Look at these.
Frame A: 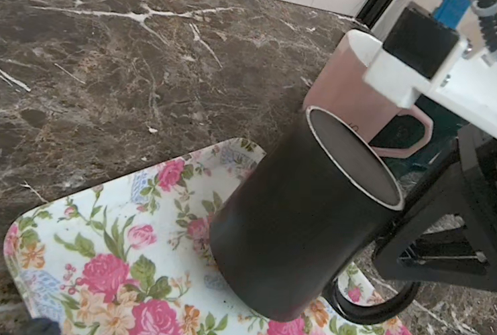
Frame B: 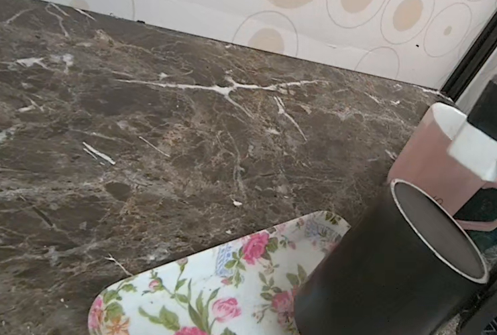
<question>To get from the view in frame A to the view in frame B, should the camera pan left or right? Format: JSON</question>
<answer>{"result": "left"}</answer>
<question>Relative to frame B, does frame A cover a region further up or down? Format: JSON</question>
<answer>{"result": "down"}</answer>
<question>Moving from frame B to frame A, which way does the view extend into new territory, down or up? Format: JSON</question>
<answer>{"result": "down"}</answer>
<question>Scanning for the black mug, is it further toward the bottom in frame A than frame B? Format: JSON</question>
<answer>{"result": "no"}</answer>
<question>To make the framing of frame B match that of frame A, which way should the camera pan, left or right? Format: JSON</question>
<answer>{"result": "right"}</answer>
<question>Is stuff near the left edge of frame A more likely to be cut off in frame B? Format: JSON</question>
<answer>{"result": "no"}</answer>
